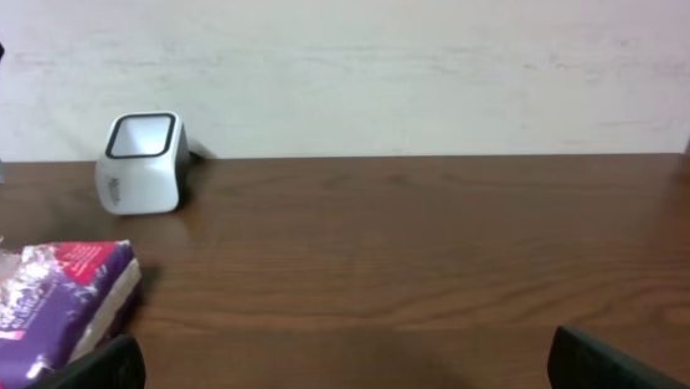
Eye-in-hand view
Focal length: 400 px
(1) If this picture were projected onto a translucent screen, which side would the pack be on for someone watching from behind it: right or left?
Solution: Right
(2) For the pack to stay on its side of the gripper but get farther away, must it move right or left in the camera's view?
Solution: Left
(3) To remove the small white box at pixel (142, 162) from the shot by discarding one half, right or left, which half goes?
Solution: Left
